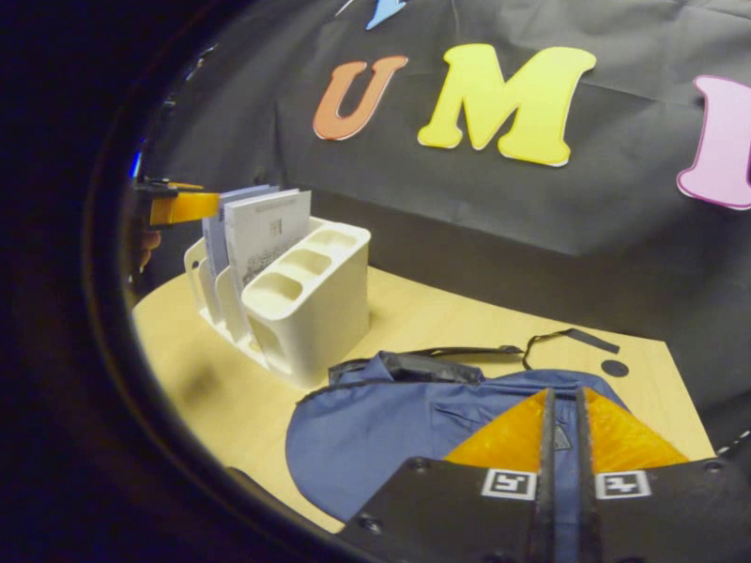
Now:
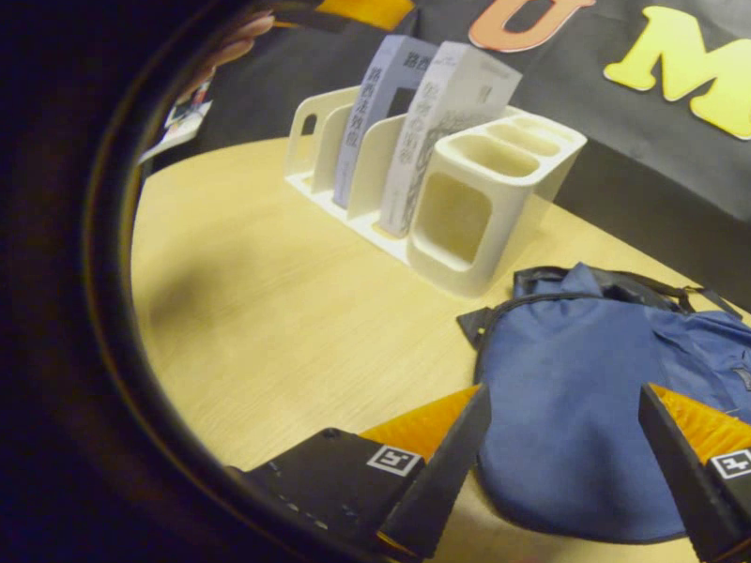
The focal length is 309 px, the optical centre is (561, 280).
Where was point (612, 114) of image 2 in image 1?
[431, 182]
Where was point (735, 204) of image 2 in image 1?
[565, 240]
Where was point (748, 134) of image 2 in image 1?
[563, 158]
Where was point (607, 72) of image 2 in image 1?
[421, 138]
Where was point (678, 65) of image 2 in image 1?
[479, 107]
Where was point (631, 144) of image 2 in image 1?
[451, 207]
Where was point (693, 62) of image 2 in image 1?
[493, 98]
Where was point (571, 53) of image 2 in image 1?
[390, 126]
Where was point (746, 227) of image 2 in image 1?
[588, 258]
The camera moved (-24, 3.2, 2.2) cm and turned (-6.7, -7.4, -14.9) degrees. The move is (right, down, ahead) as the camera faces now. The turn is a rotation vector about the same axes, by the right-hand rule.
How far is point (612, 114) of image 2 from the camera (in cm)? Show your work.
Match in image 1: (431, 182)
Lens distortion: too large to triangulate
Estimated depth ≈ 57.5 cm
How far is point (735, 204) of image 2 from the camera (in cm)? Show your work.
Match in image 1: (565, 240)
Lens distortion: too large to triangulate
Estimated depth ≈ 54.7 cm
